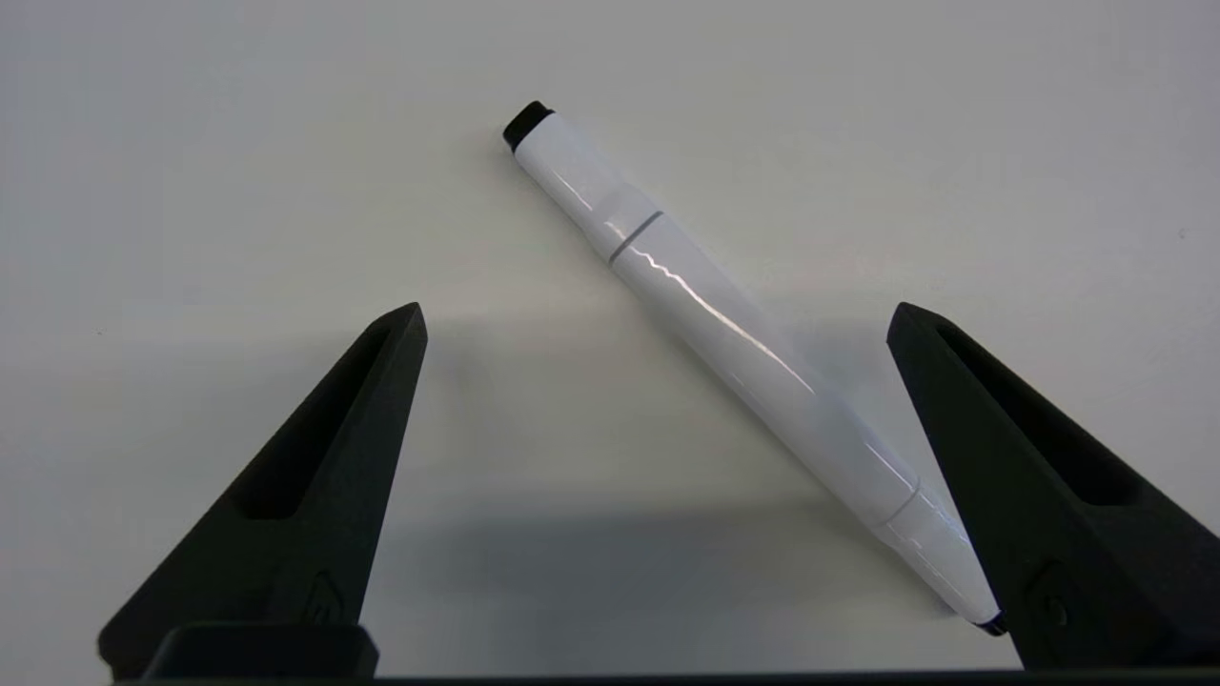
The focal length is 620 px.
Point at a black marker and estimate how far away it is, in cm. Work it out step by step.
Position in the image: (723, 334)
Endpoints: (735, 395), (792, 338)
Size in pixels = √((792 - 735)² + (395 - 338)²) = 81 px
Actual size ≈ 1.8 cm
Distance from the camera = focal length × actual size / size in pixels = 620 × 1.8 / 81 = 13.8 cm
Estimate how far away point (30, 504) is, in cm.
14.9
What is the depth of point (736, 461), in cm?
14.8
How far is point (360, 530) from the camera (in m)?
0.088
